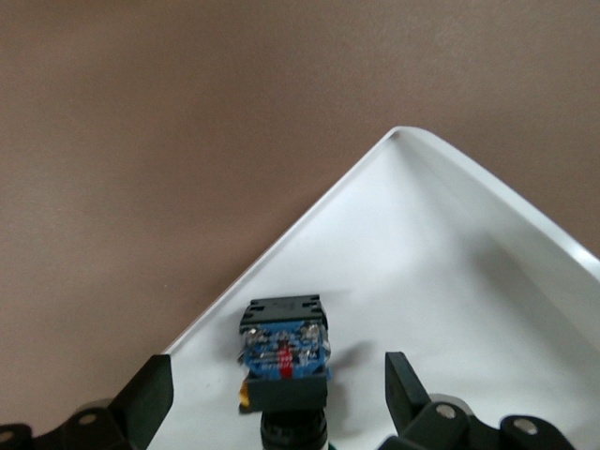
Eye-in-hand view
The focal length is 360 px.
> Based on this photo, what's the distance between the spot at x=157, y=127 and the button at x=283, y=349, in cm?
16.0 cm
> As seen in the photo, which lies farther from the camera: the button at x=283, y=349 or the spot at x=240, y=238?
The spot at x=240, y=238
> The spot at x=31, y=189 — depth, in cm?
24.2 cm
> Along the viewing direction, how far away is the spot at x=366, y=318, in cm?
23.1 cm
